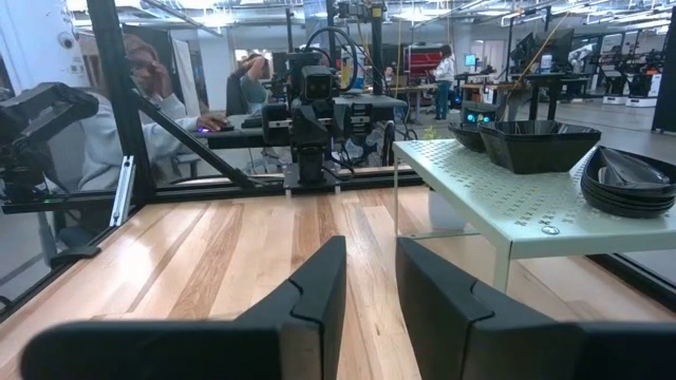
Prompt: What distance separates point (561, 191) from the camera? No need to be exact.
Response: 0.27 metres.

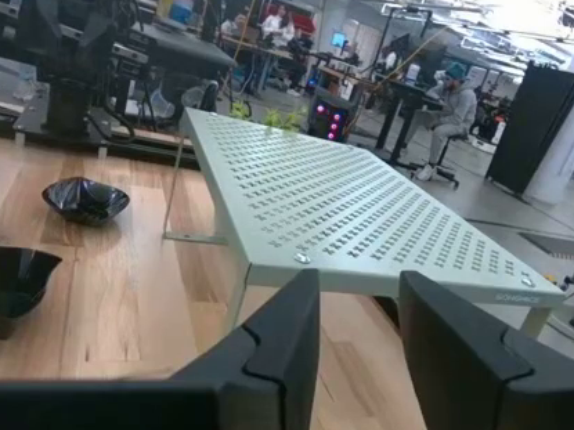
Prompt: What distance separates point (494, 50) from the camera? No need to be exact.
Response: 4.87 metres.

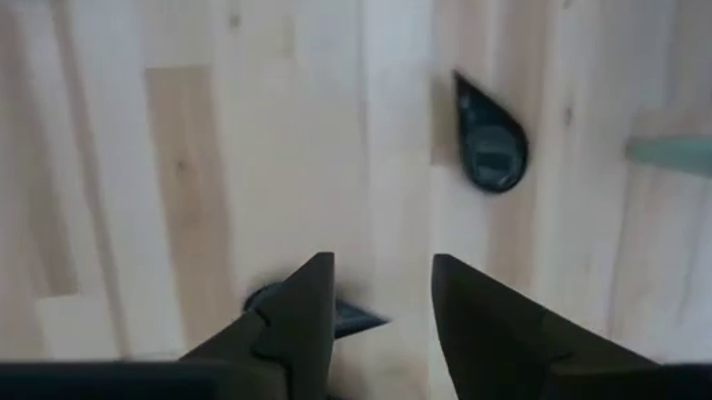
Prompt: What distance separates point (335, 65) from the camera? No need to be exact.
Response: 0.27 metres.

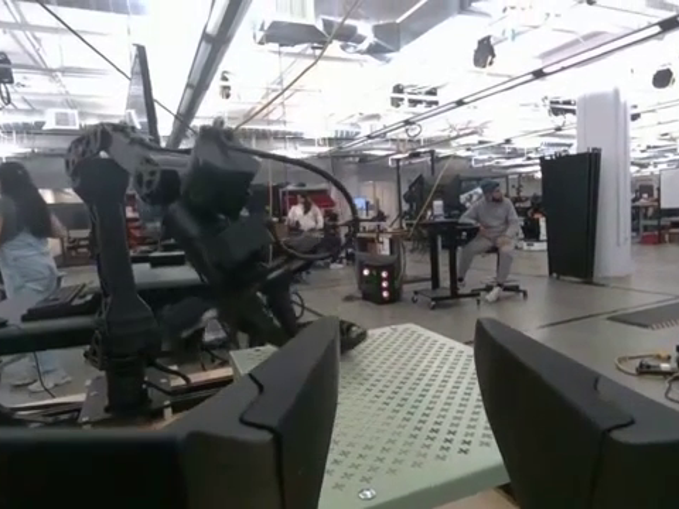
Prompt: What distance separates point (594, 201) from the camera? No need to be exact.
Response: 4.76 metres.

